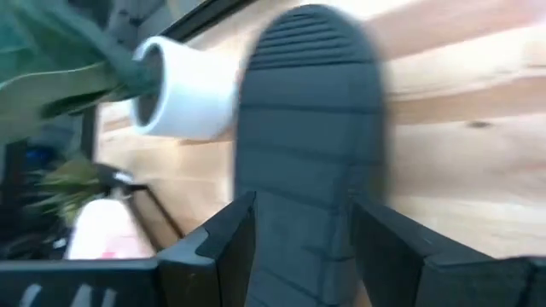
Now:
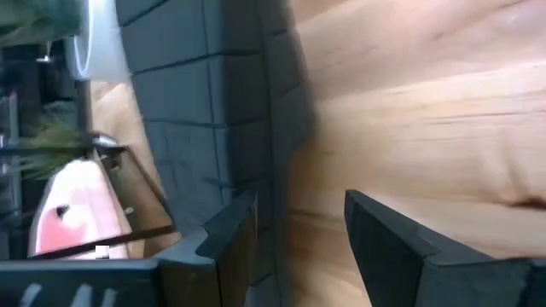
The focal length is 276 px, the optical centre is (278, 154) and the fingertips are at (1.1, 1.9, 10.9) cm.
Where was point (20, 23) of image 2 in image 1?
[106, 90]
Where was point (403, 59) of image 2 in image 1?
[471, 180]
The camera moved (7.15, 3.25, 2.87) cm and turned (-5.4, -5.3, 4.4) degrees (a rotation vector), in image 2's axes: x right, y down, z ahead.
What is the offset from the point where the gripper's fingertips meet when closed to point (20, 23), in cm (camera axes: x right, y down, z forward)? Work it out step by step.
Same point in image 1: (106, 90)
Lens distortion: small
With the camera's turn undone = (106, 90) rotated by (5.4, 5.3, -4.4) degrees = (131, 78)
Shift in x = 131 − 20 = 111 px
Pixels from centre = 131 − 278 = -147 px
Depth = (focal length × move right − pixels from centre × move ahead) ÷ shift = (276 × 7.15 − (-147) × 2.87) ÷ 111 = (1973.4 − (-421.89)) ÷ 111 = 2395.29 ÷ 111 = 21.6 cm
Right of the camera ≈ -20.4 cm
Down from the camera ≈ -10.3 cm
Offset = (right, down, depth) − fingertips = (-20.4, -10.3, 21.6) − (1.1, 1.9, 10.9) = (-21.5, -12.2, 10.7) cm
Between the fingers? no
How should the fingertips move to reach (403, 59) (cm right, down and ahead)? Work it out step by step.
Same point in image 1: (471, 180)
Lens distortion: small
With the camera's turn undone = (471, 180) rotated by (5.4, 5.3, -4.4) degrees = (512, 138)
Shift in x = 512 − 403 = 109 px
Pixels from centre = 512 − 278 = 234 px
Depth = (focal length × move right − pixels from centre × move ahead) ÷ shift = (276 × 7.15 − 234 × 2.87) ÷ 109 = (1973.4 − 671.58) ÷ 109 = 1301.82 ÷ 109 = 11.9 cm
Right of the camera = (x − centre x) × depth ÷ focal length = (403 − 278) × 11.9 ÷ 276 = 5.4 cm
Down from the camera = (y − centre y) × depth ÷ focal length = (59 − 154) × 11.9 ÷ 276 = -4.1 cm
Offset = (right, down, depth) − fingertips = (5.4, -4.1, 11.9) − (1.1, 1.9, 10.9) = (4.3, -6.0, 1.0) cm
Between the fingers? no
